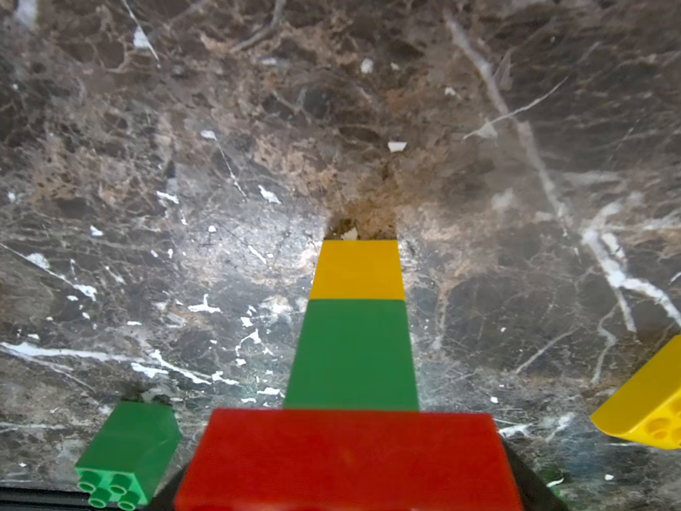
Query: Would the hand remain short of the yellow brick located at (x=358, y=267) following a 0.02 metres forward move along its axis? Reply YES or NO.
Result: YES
Query: Distance of the green brick located at (x=351, y=372) from the gripper fingertips?
Result: Approximately 0.028 metres
Query: how far to strafe and how far to raise or lower to aim at the yellow brick located at (x=358, y=267)
Result: Right: 0.000 metres, up: 0.033 metres
